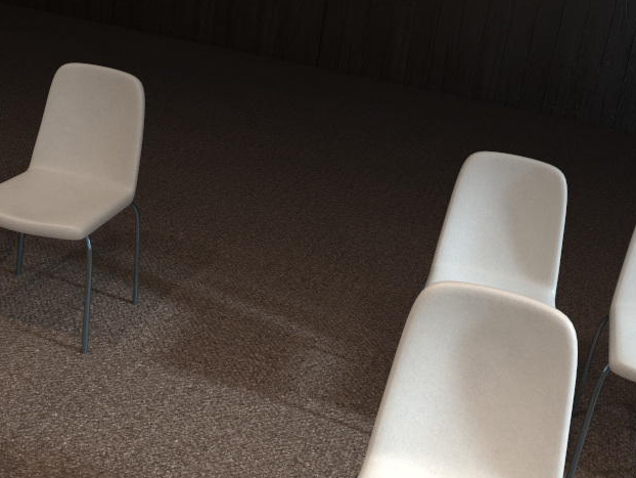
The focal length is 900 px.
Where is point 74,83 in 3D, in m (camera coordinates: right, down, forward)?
(-0.93, -0.59, 3.41)

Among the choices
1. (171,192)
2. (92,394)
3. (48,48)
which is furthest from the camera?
(48,48)

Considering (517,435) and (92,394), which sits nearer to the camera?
(517,435)

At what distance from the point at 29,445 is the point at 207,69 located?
5294 mm

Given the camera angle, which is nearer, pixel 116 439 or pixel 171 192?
pixel 116 439

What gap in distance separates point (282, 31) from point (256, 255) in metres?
4.62

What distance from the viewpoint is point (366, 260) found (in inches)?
171

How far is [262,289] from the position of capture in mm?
3899

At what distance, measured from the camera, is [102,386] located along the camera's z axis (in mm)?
3073

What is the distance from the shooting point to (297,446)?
9.59 feet

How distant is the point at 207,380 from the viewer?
10.5 feet

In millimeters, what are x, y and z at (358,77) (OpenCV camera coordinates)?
(376, -1507, 8261)

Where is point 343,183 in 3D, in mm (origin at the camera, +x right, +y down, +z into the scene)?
(149, -330, 5343)

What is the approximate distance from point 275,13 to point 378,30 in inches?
39.8

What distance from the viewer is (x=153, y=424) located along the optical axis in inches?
115

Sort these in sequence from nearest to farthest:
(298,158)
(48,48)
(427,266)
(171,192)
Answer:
(427,266) < (171,192) < (298,158) < (48,48)

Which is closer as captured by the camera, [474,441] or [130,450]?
[474,441]

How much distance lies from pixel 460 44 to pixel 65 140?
5218 millimetres

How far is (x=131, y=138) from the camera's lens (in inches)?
133

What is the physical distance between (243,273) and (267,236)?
46cm

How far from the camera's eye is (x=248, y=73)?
7727mm

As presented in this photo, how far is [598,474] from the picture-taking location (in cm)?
302

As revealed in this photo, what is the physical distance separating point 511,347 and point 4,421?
1616 millimetres
